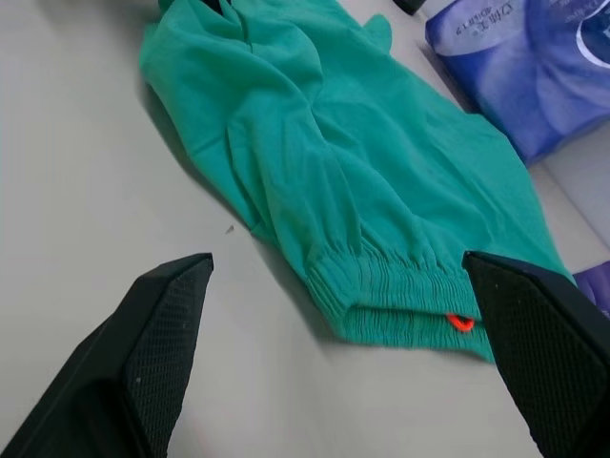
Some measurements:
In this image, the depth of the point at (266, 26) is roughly twenty-four centimetres.
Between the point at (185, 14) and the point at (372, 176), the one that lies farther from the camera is the point at (372, 176).
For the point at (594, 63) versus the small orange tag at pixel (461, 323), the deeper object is the point at (594, 63).
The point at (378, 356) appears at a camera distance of nineteen centimetres.
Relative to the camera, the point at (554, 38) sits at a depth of forty-five centimetres.
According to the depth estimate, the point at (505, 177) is forty centimetres from the camera.
